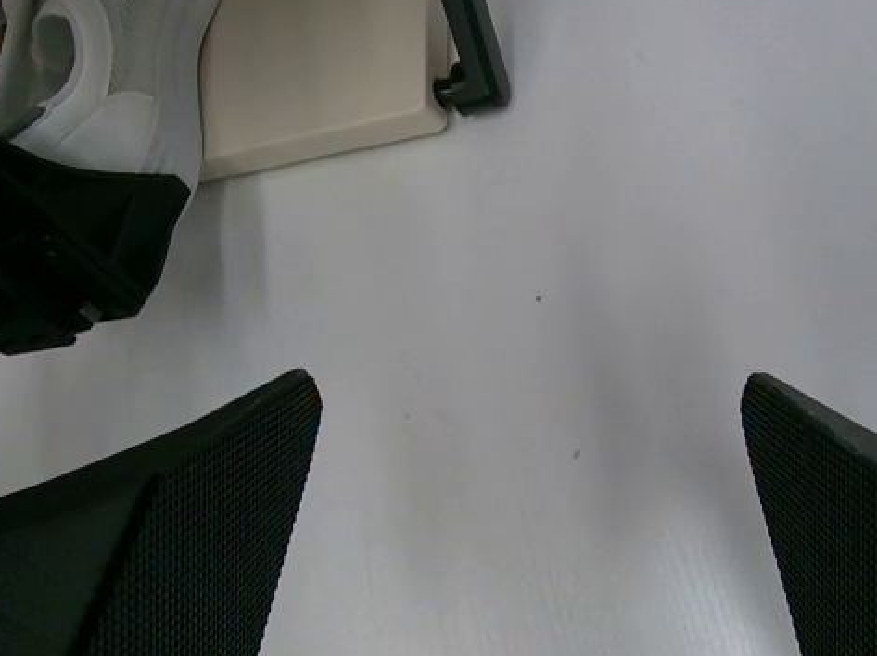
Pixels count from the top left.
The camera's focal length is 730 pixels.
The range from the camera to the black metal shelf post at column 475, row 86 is 13.3 in.
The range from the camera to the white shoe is 13.4 in.
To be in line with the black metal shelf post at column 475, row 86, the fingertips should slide 1.1 in left.
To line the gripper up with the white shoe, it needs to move 7.9 in left.
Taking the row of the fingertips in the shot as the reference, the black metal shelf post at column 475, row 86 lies above it.
